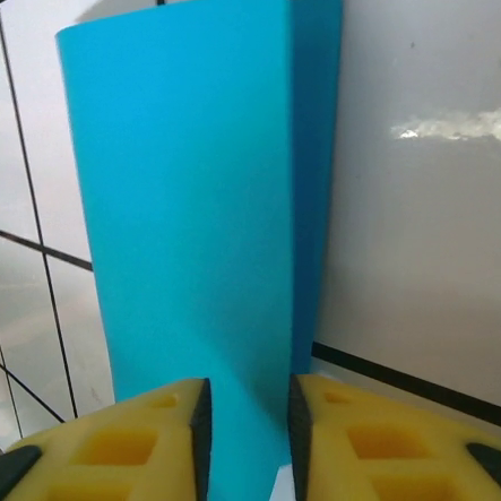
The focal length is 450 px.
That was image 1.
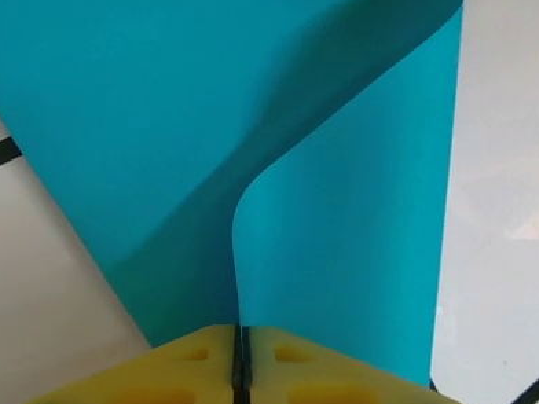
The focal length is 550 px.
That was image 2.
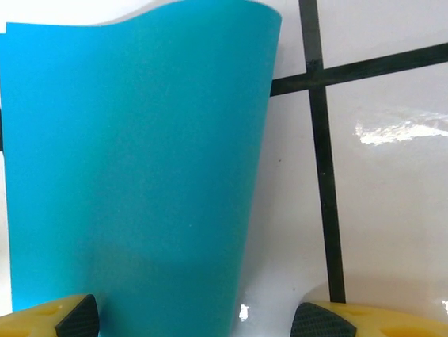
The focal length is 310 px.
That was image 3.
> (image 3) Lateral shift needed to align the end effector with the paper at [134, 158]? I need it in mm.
19 millimetres left
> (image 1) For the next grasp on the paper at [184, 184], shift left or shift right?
Left
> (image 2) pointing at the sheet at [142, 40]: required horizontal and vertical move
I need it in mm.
19 millimetres left / 45 millimetres up
